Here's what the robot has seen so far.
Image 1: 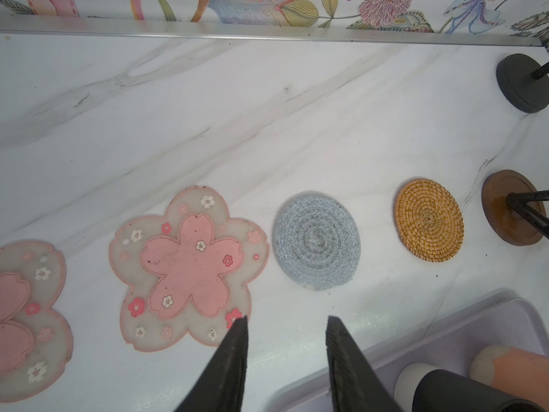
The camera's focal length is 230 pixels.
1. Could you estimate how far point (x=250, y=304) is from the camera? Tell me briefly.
That's 24.6 centimeters.
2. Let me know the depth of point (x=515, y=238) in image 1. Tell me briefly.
Around 31.2 centimeters.
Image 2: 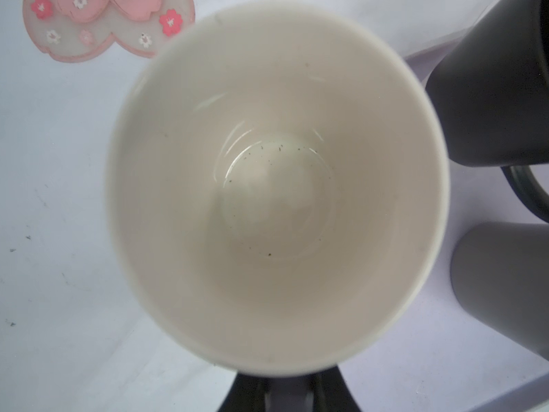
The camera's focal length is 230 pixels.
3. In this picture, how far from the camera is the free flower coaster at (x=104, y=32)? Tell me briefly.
Looks like 17.8 centimeters.
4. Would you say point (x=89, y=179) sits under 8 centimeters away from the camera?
No
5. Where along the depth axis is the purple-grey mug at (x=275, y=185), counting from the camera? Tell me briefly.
It's 14.2 centimeters away.
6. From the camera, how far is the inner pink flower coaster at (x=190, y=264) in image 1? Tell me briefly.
The camera is 24.4 centimeters from the inner pink flower coaster at (x=190, y=264) in image 1.
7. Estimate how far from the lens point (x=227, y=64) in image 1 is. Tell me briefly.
It's roughly 30.5 centimeters from the lens.
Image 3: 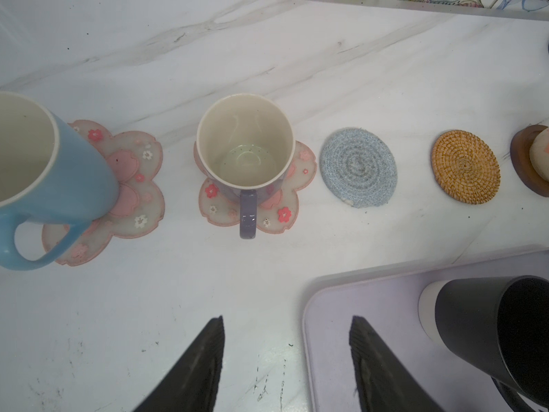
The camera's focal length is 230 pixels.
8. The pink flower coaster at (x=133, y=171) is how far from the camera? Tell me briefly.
About 27.9 centimeters.
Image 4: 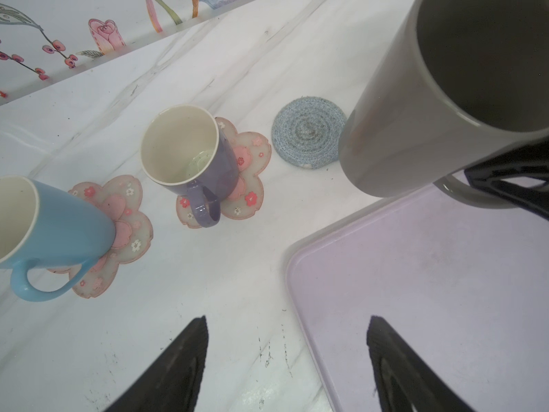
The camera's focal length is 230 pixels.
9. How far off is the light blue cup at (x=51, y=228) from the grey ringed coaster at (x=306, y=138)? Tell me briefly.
It comes to 29.0 centimeters.
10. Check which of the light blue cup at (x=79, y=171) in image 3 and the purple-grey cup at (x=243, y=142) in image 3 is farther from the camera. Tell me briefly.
The purple-grey cup is further.
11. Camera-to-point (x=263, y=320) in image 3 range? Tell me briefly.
I'd estimate 25.5 centimeters.
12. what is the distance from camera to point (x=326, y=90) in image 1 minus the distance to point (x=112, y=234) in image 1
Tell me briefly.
Looks like 8.5 centimeters.
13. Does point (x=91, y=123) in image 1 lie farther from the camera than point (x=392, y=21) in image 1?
No
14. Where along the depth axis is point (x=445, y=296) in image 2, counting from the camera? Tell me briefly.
Its depth is about 17.9 centimeters.
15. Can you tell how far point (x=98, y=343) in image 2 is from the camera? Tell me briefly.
17.9 centimeters.
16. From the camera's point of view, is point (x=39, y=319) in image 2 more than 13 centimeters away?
Yes
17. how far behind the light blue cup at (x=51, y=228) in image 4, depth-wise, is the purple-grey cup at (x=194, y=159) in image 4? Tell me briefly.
About 8.7 centimeters.
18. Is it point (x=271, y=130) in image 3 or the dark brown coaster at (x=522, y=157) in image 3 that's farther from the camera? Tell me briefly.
The dark brown coaster at (x=522, y=157) in image 3 is the more distant one.
